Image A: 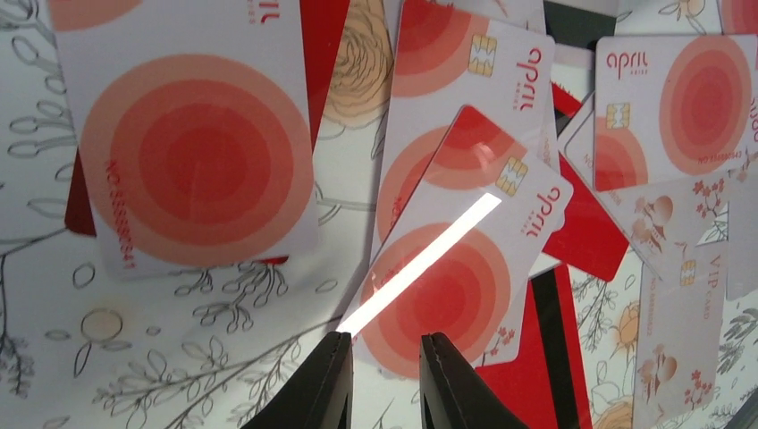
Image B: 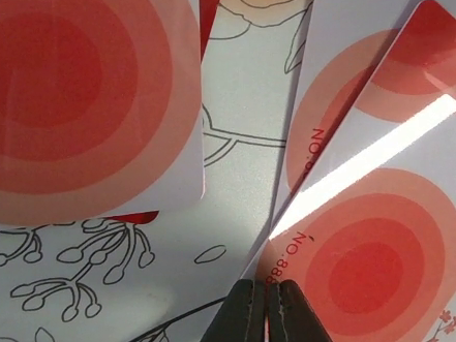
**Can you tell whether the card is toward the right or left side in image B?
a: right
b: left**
b: left

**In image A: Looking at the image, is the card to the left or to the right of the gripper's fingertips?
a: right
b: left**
a: right

